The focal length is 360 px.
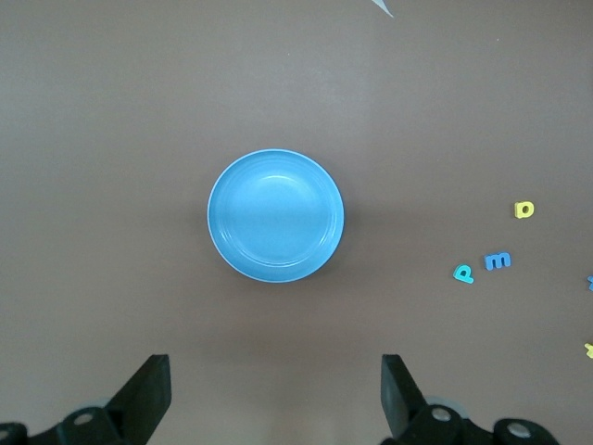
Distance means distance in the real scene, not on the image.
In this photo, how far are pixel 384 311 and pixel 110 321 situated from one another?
0.448m

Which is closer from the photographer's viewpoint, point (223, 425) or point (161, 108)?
point (161, 108)

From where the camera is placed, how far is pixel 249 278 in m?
0.568

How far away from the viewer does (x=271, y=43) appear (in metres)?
0.493

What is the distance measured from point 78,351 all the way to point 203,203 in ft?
1.121

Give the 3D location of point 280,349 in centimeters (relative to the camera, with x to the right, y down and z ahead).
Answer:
(-3.2, 20.4, 59.4)

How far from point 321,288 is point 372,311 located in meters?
0.091

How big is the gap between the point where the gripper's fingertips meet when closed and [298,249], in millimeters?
382

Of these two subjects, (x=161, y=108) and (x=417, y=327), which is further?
(x=417, y=327)

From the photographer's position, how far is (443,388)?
605 millimetres

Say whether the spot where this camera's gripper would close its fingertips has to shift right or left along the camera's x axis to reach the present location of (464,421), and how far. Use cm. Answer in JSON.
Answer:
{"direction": "right", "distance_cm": 5.8}

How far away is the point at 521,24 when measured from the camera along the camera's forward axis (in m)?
0.482

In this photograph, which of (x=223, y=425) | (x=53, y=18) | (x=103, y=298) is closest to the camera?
(x=53, y=18)

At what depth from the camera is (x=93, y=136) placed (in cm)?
52.3

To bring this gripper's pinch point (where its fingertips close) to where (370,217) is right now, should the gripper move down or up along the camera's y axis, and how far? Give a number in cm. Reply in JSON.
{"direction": "up", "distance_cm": 7.6}

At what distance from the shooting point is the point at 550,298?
0.567 meters

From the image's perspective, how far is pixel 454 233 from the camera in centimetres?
54.7

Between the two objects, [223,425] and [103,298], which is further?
[223,425]

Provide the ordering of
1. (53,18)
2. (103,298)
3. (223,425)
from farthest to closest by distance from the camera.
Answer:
(223,425) → (103,298) → (53,18)

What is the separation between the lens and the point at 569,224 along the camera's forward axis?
540 millimetres

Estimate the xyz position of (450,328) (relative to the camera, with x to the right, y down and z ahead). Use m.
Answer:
(0.246, 0.166, 0.581)

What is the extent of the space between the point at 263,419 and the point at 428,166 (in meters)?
0.505

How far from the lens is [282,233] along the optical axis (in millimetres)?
542

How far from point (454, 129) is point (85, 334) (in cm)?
66.7

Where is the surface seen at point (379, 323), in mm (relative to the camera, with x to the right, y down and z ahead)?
(130, 156, 581)

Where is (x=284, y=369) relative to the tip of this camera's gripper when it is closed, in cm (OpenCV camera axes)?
(-1.4, 17.8, 43.8)

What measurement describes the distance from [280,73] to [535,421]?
711mm
